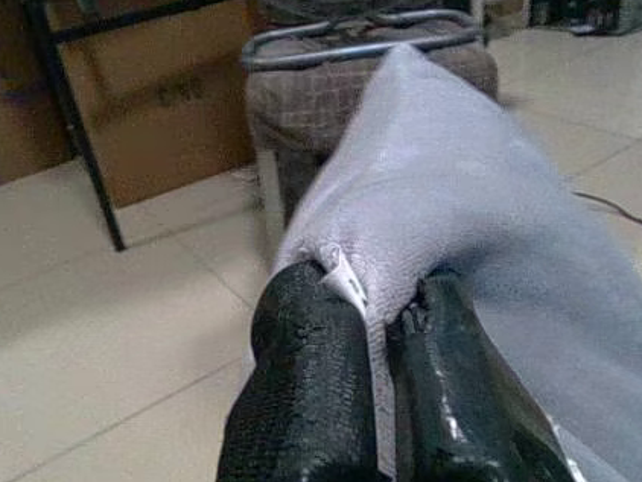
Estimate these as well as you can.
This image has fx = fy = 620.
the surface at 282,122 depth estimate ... 94.9 cm
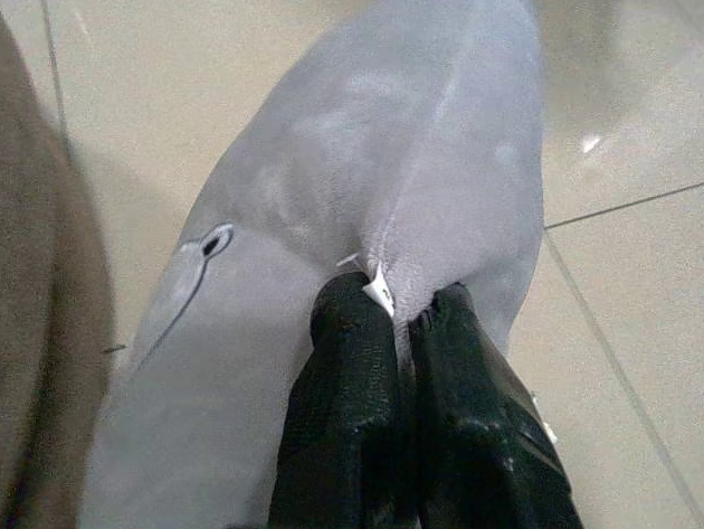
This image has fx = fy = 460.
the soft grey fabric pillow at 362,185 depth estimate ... 11.1 cm
